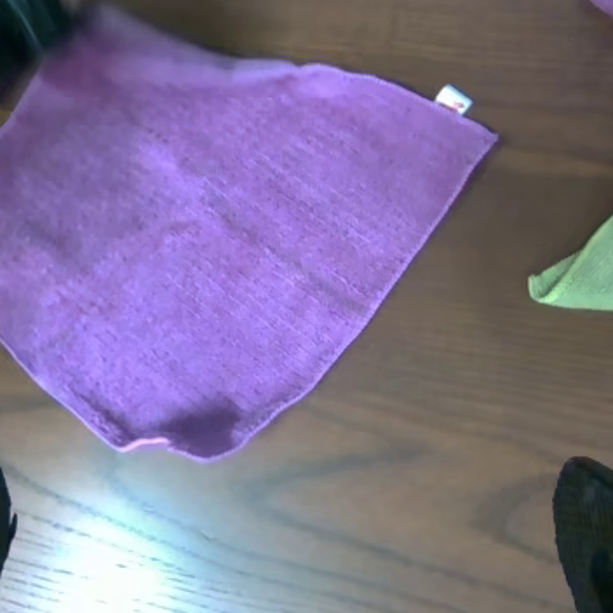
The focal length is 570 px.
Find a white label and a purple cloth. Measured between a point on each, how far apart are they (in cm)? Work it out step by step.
White label: at (455, 100), depth ≈ 37.5 cm
Purple cloth: at (176, 232), depth ≈ 38.0 cm
Gap in the image plane ≈ 20.6 cm
Depth gap = 38.0 - 37.5 = 0.5 cm
Total distance = √(gap in the image plane² + depth gap²) = √(20.6² + 0.5²) = 20.6 cm
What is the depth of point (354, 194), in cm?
37.0
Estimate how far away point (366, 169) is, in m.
0.373
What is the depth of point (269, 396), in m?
0.351
